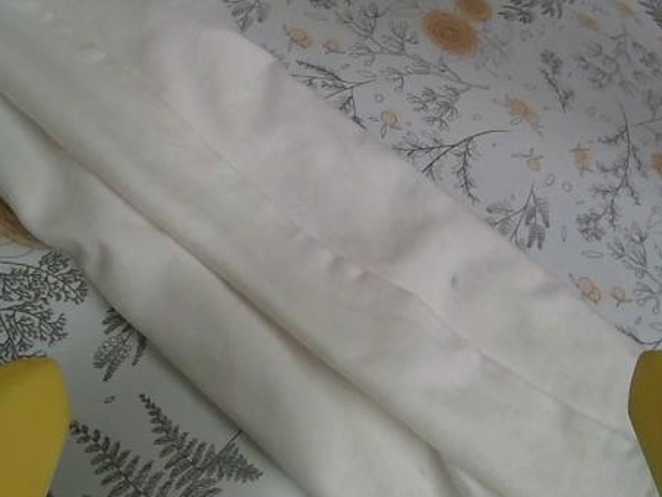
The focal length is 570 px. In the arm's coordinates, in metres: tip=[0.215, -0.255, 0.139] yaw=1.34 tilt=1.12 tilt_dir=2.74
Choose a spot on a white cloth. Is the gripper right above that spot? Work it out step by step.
White cloth: at (412, 368)
Going straight down, the gripper lands at: (227, 489)
Offset right in the picture ≈ 0.062 m
Offset up in the picture ≈ 0.040 m
Picture right, in the arm's axes = (cos(yaw), sin(yaw)) = (cos(1.34), sin(1.34)) = (0.229, 0.973)
Picture up, in the arm's axes = (-sin(yaw), cos(yaw)) = (-0.973, 0.229)
Move = offset right · picture right + offset up · picture up = 0.062 · (0.229, 0.973) + 0.040 · (-0.973, 0.229) = (-0.025, 0.069) m
Goal = tip + move = (0.215, -0.255) + (-0.025, 0.069) = (0.190, -0.186) m
Distance to move = √((-0.025)² + 0.069²) = 0.073 m
Lined up (within 0.02 m)? 0.073 ≥ 0.02, so no
